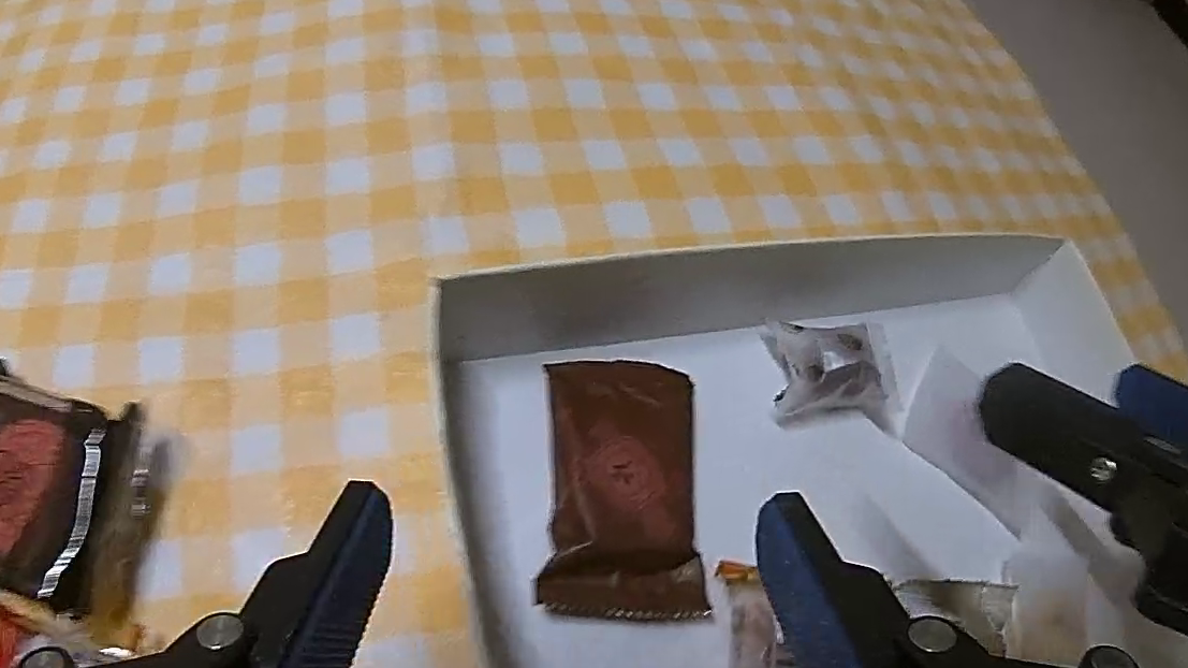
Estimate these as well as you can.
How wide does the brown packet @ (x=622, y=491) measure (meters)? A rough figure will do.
It measures about 0.04 meters.
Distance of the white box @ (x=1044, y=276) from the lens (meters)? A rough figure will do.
0.26 meters.
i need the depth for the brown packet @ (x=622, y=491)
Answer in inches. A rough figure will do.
The brown packet @ (x=622, y=491) sits about 8 inches away.
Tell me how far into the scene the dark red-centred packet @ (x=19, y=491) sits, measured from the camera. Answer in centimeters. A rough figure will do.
Roughly 14 centimeters.
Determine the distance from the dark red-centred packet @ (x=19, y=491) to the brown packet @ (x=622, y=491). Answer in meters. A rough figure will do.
~0.18 meters
